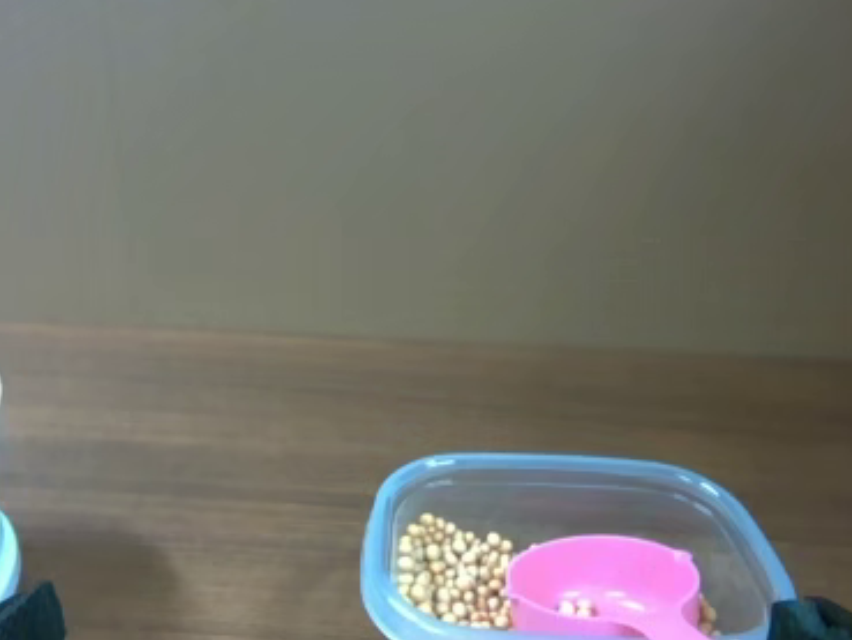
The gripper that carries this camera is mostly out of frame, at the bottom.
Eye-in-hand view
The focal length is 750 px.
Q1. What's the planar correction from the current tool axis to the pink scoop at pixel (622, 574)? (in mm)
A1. right by 79 mm, down by 138 mm

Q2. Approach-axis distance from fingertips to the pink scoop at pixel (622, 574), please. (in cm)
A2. about 17.2 cm

